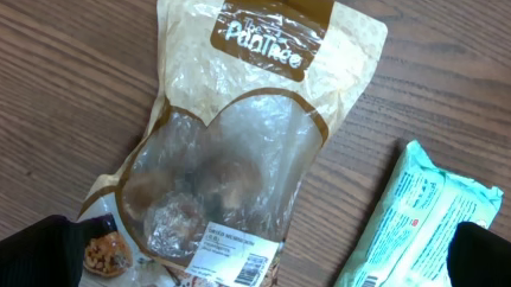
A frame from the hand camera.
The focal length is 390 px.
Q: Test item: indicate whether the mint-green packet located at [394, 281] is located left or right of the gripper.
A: Right
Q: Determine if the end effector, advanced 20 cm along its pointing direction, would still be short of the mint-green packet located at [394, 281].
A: No
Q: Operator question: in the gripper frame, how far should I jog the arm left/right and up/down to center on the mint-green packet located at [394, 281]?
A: 0.091 m right, then 0.153 m down
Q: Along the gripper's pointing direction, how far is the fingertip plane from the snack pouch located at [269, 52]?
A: 0.170 m
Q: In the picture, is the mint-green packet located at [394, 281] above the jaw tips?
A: No
